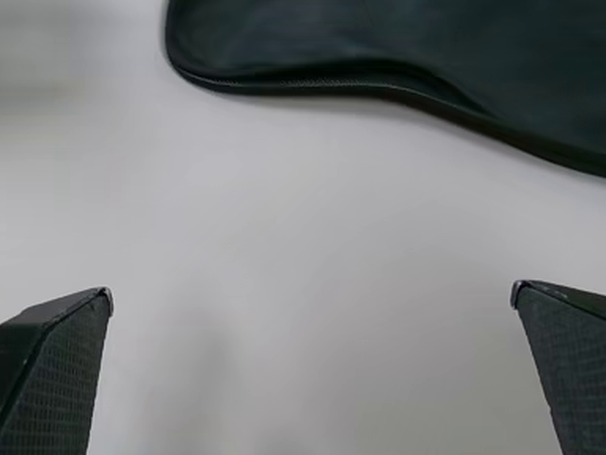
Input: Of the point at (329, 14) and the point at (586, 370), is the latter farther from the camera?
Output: no
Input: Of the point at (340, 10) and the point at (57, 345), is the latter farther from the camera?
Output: no
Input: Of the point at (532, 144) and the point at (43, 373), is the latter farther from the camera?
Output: no
